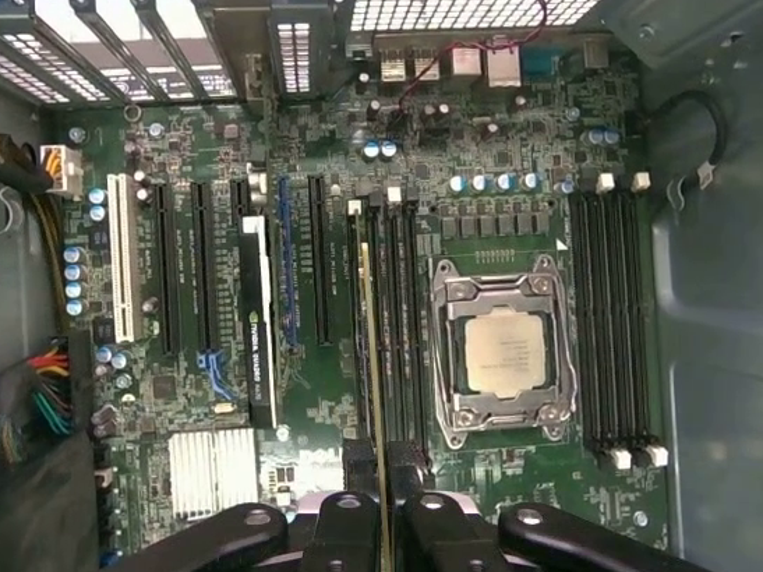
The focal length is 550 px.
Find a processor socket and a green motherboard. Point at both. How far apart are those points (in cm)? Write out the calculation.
Processor socket: pixel (501, 349), depth: about 29.6 cm
Green motherboard: pixel (484, 165), depth: about 30.5 cm
Difference across the image: about 10.0 cm
Depth difference = 30.5 - 29.6 = 0.9 cm
Straight-line distance = sqrt(difference across the image^2 + depth difference^2) = sqrt(10.0^2 + 0.9^2) = 10.0 cm
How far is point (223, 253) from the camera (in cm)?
29.6
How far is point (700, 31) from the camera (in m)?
0.224
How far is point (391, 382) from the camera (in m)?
0.298
